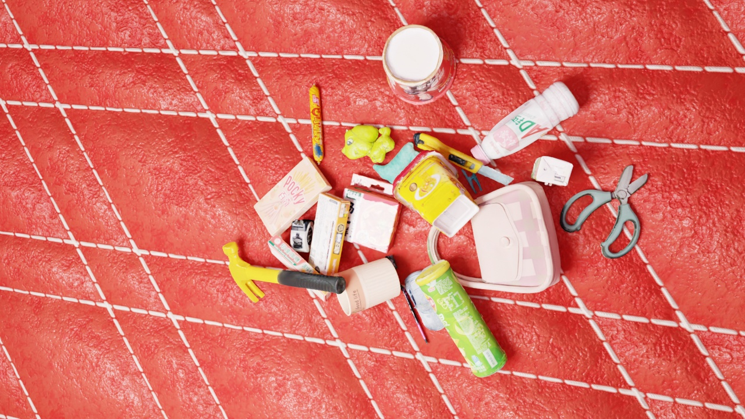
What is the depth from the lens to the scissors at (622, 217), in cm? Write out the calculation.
Edges: (626, 167), (626, 254)
Actual size across the view ≈ 15.5 cm
Size in pixels = 254 - 167 = 87 px
Focal length ≈ 530 px
Distance = focal length * actual size / size in pixels = 530 * 15.5 / 87 = 94.4 cm
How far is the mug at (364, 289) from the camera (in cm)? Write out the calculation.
Edges: (337, 297), (398, 275)
Actual size across the view ≈ 12.5 cm
Size in pixels = sqrt((398 - 337)^2 + (297 - 275)^2) = 65 px
Distance = focal length * actual size / size in pixels = 530 * 12.5 / 65 = 101.9 cm
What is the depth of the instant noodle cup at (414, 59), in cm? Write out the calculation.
Edges: (418, 24), (418, 104)
Actual size across the view ≈ 14.7 cm
Size in pixels = 104 - 24 = 80 px
Distance = focal length * actual size / size in pixels = 530 * 14.7 / 80 = 97.4 cm
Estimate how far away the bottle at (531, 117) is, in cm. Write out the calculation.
Edges: (474, 157), (572, 93)
Actual size across the view ≈ 21.1 cm
Size in pixels = sqrt((572 - 474)^2 + (157 - 93)^2) = 117 px
Distance = focal length * actual size / size in pixels = 530 * 21.1 / 117 = 95.6 cm
